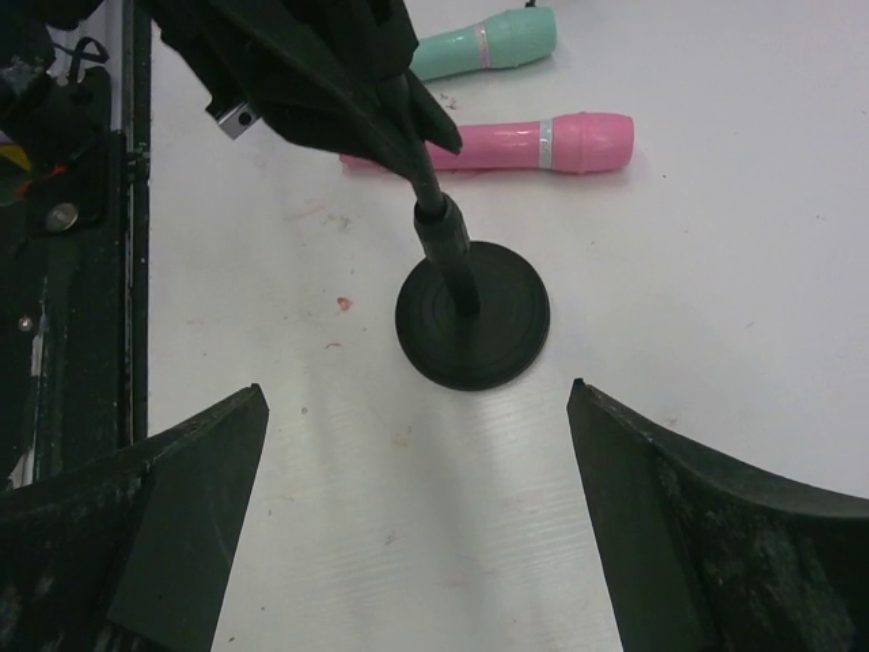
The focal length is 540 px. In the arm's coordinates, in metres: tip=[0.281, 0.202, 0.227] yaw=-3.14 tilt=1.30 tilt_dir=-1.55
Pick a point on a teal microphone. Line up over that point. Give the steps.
Teal microphone: at (518, 37)
Spot straight below the gripper: (458, 498)
Gap right in the picture ≈ 0.064 m
Gap up in the picture ≈ 0.374 m
Picture right, in the arm's axes = (cos(yaw), sin(yaw)) = (cos(-3.14), sin(-3.14)) = (-1.000, -0.002)
Picture up, in the arm's axes = (-sin(yaw), cos(yaw)) = (0.002, -1.000)
Move = gap right × picture right + gap up × picture up = 0.064 × (-1.000, -0.002) + 0.374 × (0.002, -1.000) = (-0.063, -0.374) m
Goal = tip + move = (0.281, 0.202) + (-0.063, -0.374) = (0.218, -0.172) m
Length of the move = √((-0.063)² + (-0.374)²) = 0.379 m
Lined up to begin with (within 0.02 m)? 0.379 ≥ 0.02, so no
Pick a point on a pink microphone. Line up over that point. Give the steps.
Pink microphone: at (577, 143)
Spot straight below the gripper: (458, 498)
Gap right in the picture ≈ 0.098 m
Gap up in the picture ≈ 0.248 m
Picture right, in the arm's axes = (cos(yaw), sin(yaw)) = (cos(-3.14), sin(-3.14)) = (-1.000, -0.002)
Picture up, in the arm's axes = (-sin(yaw), cos(yaw)) = (0.002, -1.000)
Move = gap right × picture right + gap up × picture up = 0.098 × (-1.000, -0.002) + 0.248 × (0.002, -1.000) = (-0.098, -0.248) m
Goal = tip + move = (0.281, 0.202) + (-0.098, -0.248) = (0.183, -0.046) m
Length of the move = √((-0.098)² + (-0.248)²) = 0.267 m
Lined up to begin with (within 0.02 m)? 0.267 ≥ 0.02, so no
